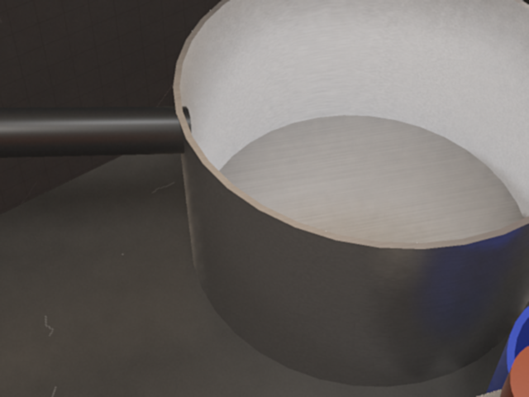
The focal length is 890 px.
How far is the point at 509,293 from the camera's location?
411 mm

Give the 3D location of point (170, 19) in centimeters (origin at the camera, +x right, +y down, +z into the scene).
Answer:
(-8.9, -17.1, 85.1)

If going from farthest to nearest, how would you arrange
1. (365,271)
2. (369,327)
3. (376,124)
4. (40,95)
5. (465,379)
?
(40,95) → (376,124) → (465,379) → (369,327) → (365,271)

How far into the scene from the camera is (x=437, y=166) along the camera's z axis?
1.763 feet

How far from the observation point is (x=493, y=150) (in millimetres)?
528

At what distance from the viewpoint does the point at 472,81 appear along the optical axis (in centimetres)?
51.4

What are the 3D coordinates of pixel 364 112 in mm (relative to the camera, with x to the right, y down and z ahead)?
(63, -54, 563)

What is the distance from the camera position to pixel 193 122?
0.465 metres

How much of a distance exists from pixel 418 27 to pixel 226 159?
13.6cm

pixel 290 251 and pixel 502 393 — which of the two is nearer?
pixel 502 393

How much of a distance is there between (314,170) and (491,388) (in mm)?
192

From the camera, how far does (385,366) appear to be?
0.428 meters

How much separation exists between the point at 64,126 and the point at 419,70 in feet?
0.766

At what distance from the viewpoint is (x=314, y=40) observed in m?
0.518

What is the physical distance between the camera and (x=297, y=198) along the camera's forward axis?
519 mm

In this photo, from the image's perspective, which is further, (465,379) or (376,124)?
(376,124)

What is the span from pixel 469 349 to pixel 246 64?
196 millimetres

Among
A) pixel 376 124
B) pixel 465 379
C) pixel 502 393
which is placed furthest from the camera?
pixel 376 124

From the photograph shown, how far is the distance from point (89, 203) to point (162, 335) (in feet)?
0.333

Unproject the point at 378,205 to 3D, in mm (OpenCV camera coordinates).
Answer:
(66, 4, 516)

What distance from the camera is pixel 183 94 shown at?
429 mm

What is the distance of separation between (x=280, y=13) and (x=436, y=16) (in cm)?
8.7
